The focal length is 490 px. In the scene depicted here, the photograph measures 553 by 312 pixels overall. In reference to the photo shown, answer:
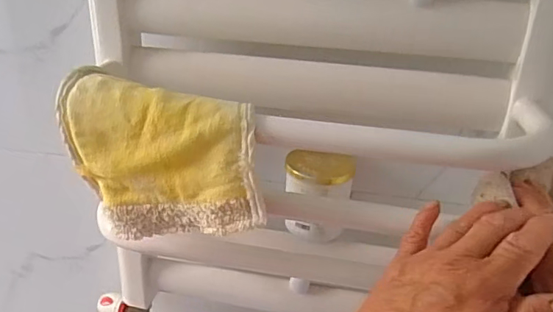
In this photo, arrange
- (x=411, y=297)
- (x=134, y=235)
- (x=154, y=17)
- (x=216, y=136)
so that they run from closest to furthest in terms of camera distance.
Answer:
1. (x=411, y=297)
2. (x=216, y=136)
3. (x=134, y=235)
4. (x=154, y=17)

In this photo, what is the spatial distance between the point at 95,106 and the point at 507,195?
1.015ft

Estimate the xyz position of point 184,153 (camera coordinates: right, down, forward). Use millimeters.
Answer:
(-67, -2, 359)

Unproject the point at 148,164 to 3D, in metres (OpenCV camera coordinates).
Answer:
(-0.095, 0.006, 0.366)

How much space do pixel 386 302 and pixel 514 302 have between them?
72mm

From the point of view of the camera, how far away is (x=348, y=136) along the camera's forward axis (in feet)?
1.187

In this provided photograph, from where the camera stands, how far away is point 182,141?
35.6 cm

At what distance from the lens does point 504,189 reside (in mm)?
360

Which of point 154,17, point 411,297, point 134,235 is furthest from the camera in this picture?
point 154,17

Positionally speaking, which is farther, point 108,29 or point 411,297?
point 108,29

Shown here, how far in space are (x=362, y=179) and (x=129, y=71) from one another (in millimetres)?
285

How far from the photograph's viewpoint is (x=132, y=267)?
597 mm

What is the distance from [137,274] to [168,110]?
0.314m

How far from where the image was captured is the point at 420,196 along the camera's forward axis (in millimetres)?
568

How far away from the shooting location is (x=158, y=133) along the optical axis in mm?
360

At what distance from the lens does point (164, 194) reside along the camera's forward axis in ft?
1.232

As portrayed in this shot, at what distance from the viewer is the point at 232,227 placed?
1.180ft

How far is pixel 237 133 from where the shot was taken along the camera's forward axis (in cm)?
35.0

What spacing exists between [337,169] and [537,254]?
0.239 m

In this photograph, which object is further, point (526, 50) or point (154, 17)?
point (154, 17)

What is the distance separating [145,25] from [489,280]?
14.71 inches

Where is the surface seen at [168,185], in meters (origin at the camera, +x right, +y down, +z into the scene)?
(-0.081, 0.022, 0.371)

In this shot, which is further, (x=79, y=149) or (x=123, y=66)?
(x=123, y=66)
